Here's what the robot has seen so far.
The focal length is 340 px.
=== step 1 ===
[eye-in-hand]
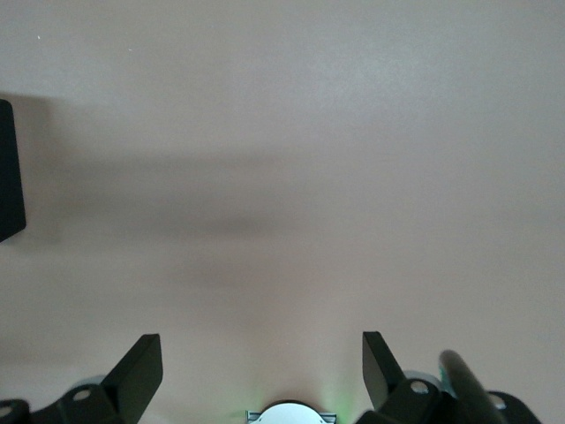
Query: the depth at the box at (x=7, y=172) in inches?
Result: 21.8 inches.
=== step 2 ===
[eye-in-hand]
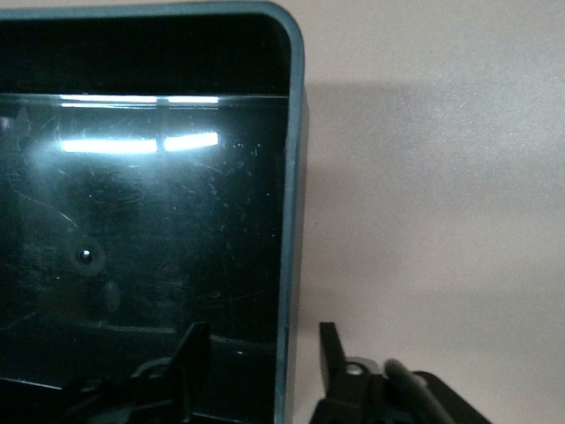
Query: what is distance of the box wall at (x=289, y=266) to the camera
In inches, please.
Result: 4.4 inches.
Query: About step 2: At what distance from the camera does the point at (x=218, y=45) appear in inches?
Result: 4.8 inches.
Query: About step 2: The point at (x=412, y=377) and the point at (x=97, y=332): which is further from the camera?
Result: The point at (x=97, y=332).
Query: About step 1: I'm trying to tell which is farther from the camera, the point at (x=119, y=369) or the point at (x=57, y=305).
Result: The point at (x=57, y=305).
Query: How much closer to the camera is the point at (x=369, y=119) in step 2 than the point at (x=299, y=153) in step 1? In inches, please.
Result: 14.0 inches.
